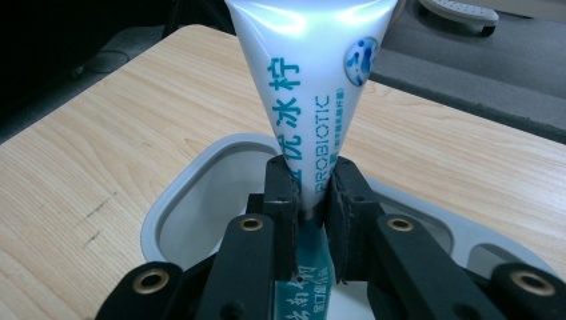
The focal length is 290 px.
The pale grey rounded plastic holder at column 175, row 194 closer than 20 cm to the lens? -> Yes
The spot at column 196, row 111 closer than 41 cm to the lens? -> Yes
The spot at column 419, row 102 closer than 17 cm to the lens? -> No
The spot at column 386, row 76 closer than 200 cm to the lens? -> Yes
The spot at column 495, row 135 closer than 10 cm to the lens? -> No
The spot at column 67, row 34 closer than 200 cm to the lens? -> Yes
